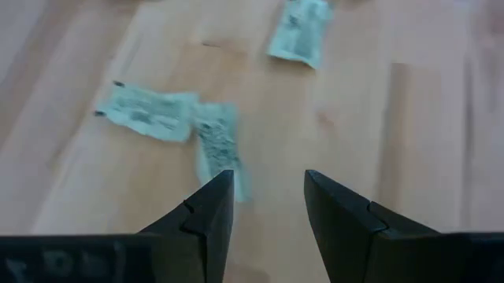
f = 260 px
- How far is the small pale green paper sachet at <307, 15> from where the fingertips are? Give it in m. No need to be exact.
- 0.12 m
